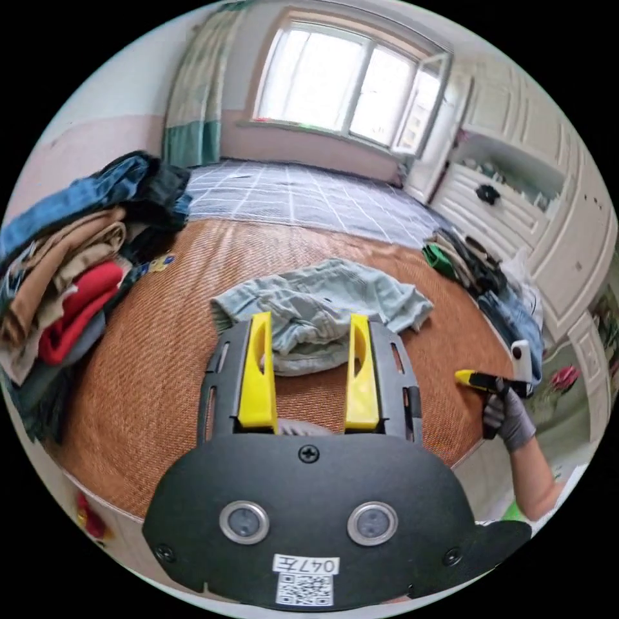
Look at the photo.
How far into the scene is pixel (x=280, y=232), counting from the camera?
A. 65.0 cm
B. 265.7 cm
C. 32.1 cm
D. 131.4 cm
D. 131.4 cm
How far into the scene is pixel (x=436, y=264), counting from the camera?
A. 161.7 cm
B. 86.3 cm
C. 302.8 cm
A. 161.7 cm
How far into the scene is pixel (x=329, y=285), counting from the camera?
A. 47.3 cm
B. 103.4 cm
B. 103.4 cm
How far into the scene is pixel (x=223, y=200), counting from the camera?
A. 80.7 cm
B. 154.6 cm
B. 154.6 cm
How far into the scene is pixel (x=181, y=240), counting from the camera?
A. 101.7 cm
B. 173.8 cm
A. 101.7 cm
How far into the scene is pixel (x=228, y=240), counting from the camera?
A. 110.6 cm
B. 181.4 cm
A. 110.6 cm
